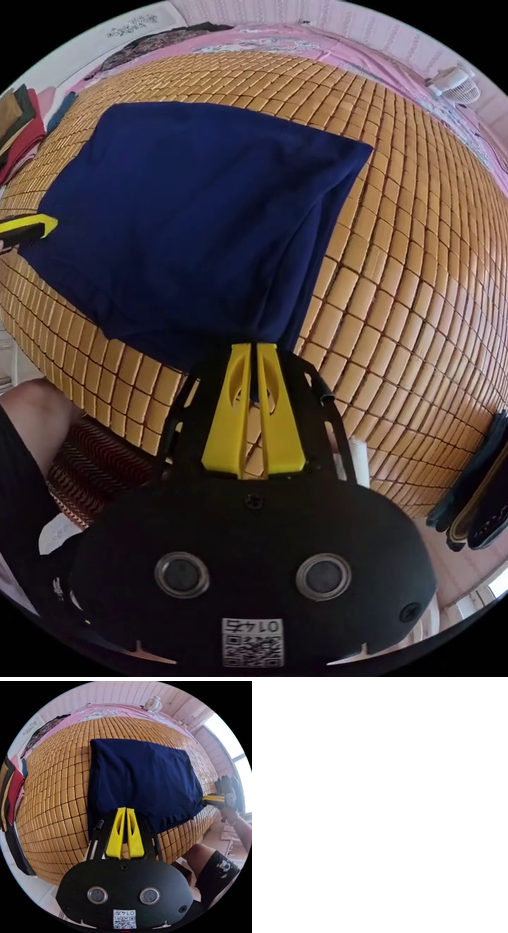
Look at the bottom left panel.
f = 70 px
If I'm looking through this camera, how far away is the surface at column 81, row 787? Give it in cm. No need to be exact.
22
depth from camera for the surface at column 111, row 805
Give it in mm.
220
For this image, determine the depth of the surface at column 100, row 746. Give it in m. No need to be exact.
0.22
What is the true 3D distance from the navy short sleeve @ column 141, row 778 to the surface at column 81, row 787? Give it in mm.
214
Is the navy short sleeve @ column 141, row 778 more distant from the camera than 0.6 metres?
Nope
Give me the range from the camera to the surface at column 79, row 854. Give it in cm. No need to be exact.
19
